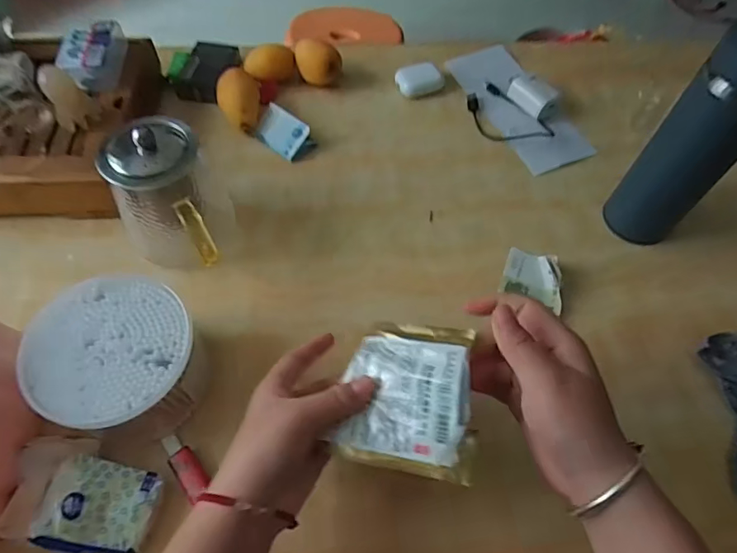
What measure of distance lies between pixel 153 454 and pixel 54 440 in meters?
0.078

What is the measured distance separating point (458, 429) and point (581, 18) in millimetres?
1767

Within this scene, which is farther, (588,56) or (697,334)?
(588,56)

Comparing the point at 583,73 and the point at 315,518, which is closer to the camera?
the point at 315,518

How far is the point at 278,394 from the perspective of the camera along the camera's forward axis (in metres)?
0.340

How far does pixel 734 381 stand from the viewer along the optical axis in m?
0.426

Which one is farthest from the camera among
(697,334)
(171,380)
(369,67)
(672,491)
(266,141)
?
(369,67)

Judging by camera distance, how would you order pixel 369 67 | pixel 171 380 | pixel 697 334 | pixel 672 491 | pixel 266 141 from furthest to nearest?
pixel 369 67 > pixel 266 141 > pixel 697 334 > pixel 672 491 > pixel 171 380

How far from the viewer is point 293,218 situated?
0.514 meters

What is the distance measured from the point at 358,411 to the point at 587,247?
314 millimetres

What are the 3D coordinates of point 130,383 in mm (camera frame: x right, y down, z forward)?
(-171, 77, 352)

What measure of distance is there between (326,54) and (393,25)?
0.597m

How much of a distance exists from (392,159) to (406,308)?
186mm

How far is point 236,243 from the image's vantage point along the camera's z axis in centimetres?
49.2

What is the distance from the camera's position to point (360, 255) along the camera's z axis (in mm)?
503

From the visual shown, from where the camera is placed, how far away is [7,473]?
0.366 metres

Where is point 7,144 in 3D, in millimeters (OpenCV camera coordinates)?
(-359, -131, 486)

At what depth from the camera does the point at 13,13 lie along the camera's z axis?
1.455 meters

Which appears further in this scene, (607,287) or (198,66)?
(198,66)

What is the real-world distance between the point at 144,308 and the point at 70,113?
0.250 meters

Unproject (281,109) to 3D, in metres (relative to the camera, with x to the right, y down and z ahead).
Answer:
(-0.100, -0.193, 0.563)

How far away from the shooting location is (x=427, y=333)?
332 millimetres

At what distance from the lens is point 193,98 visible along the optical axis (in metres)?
0.601
